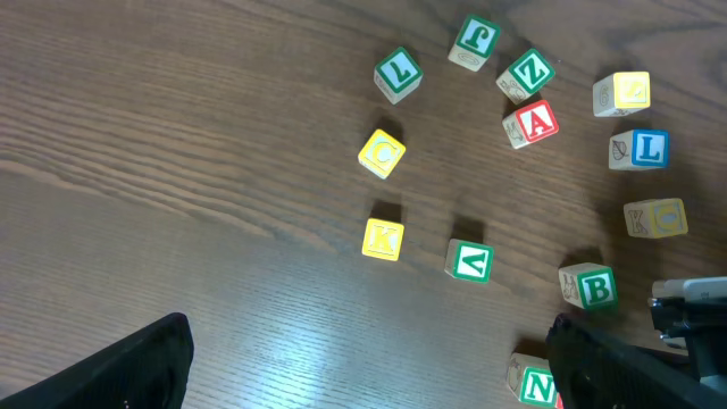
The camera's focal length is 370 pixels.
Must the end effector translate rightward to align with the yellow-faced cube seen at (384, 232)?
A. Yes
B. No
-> A
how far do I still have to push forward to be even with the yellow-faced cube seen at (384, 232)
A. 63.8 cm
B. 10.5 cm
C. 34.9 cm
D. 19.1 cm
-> D
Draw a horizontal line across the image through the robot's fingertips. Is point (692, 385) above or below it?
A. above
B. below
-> B
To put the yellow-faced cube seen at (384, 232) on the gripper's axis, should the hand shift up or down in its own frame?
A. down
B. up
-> A
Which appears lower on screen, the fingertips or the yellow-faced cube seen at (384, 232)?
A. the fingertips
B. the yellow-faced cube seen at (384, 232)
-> A
